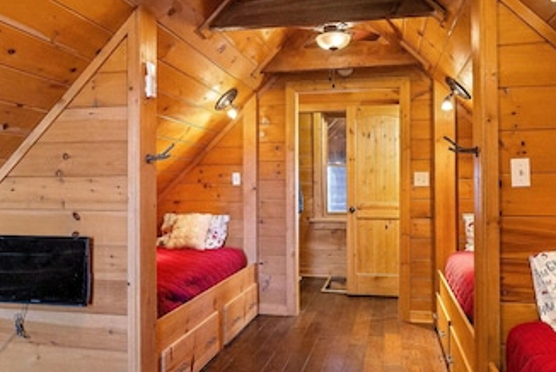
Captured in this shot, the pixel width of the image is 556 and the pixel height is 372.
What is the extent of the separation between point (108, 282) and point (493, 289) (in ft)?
5.58

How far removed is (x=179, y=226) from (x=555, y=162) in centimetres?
288

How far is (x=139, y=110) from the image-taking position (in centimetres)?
213

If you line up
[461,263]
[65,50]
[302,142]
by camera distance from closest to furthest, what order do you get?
[65,50], [461,263], [302,142]

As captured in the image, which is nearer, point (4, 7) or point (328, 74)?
point (4, 7)

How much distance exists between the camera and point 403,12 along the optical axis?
7.86 feet

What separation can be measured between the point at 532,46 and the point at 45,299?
7.93 feet

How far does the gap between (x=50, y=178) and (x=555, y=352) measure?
222 centimetres

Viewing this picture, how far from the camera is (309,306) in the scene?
4444 millimetres

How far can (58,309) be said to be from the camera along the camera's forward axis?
223 cm

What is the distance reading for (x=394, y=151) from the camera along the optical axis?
4.87 metres

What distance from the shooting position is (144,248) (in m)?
2.15

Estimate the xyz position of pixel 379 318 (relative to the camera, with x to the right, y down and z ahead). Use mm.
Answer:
(908, 1187, 4056)

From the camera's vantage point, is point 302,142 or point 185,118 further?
point 302,142

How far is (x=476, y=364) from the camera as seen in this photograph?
186 cm

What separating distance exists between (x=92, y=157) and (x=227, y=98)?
1486 mm

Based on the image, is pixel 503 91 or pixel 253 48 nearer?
pixel 503 91

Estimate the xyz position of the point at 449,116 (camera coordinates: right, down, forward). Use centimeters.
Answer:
(142, -57, 375)

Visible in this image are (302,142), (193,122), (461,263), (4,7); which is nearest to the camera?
(4,7)

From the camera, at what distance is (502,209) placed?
1756 millimetres

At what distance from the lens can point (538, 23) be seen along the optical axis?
1.71 metres

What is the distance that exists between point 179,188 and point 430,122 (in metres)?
2.30

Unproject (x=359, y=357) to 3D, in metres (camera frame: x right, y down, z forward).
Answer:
(0.56, 1.18, 3.12)
